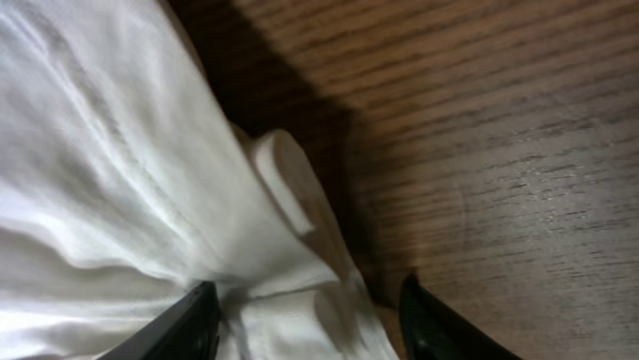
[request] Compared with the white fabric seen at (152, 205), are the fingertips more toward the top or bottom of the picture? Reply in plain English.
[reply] The fingertips are closer to the bottom edge than the white fabric seen at (152, 205).
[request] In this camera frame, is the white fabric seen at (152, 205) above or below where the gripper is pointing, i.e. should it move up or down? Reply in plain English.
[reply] Up, toward the white fabric.
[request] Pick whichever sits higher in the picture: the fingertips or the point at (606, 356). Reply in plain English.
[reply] The fingertips are higher in the picture.
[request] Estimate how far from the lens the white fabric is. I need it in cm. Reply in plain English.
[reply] Approximately 6.7cm.
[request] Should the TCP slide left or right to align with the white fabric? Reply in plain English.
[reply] Hmm, left.
